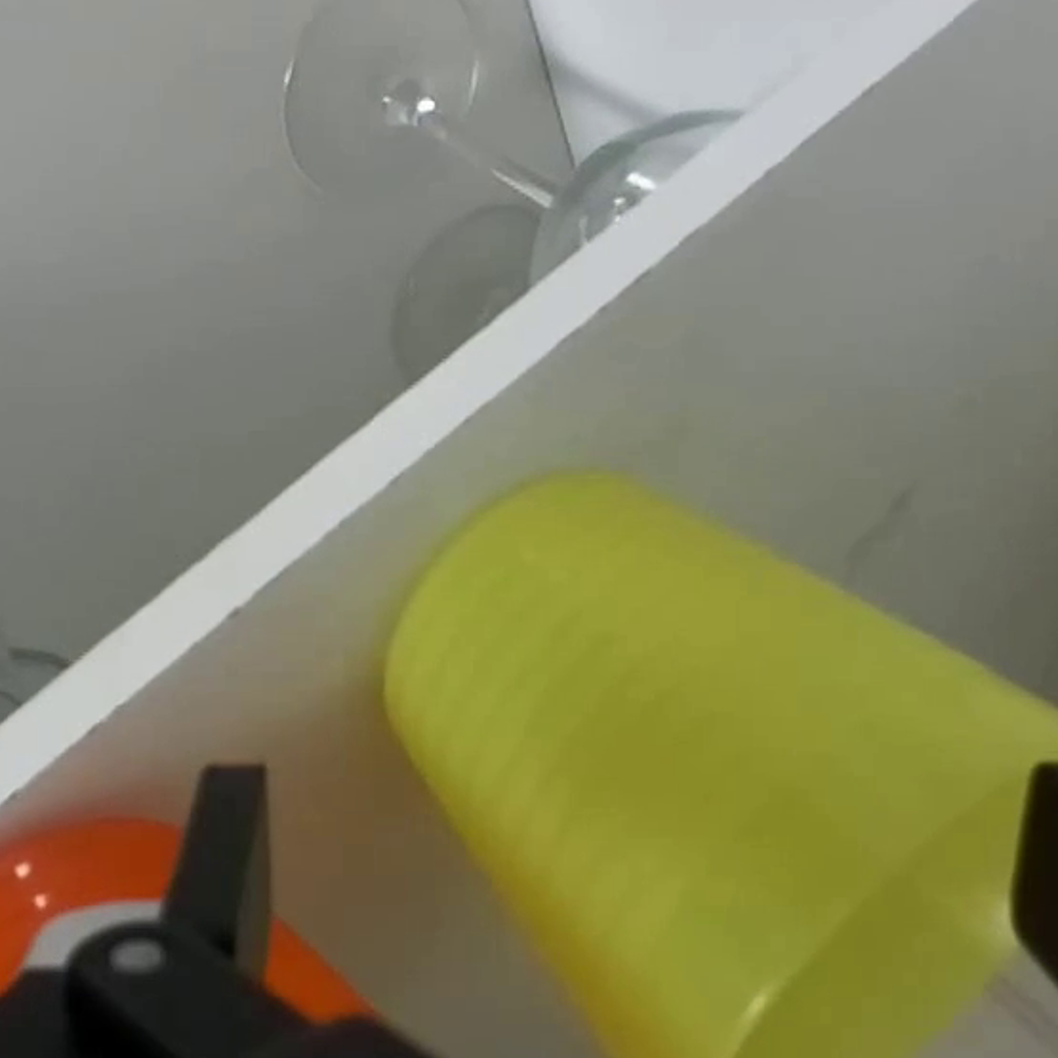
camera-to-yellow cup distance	17.5 cm.
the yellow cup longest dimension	9.6 cm.
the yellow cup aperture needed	6.7 cm.
